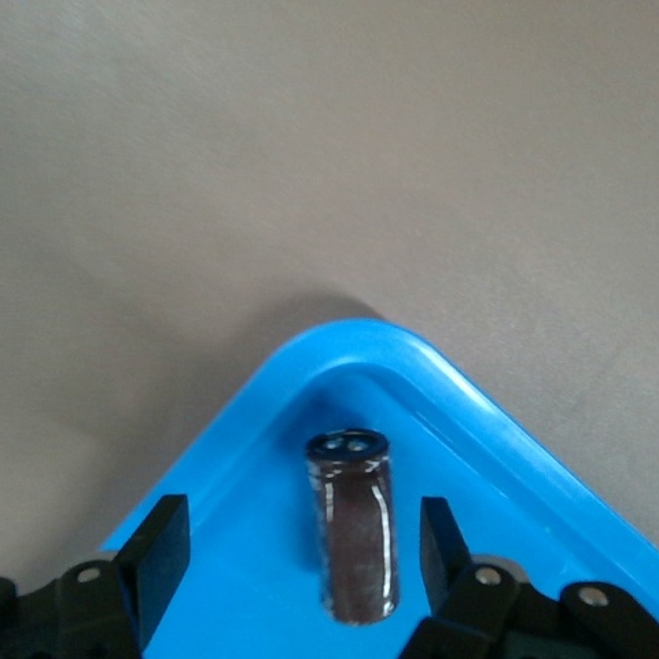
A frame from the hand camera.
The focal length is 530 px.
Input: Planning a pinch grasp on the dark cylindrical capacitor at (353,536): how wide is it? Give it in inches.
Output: Roughly 1.0 inches.
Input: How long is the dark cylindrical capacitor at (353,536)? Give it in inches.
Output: 2.5 inches end to end.
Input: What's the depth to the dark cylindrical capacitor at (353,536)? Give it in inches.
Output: Somewhere near 6.7 inches.
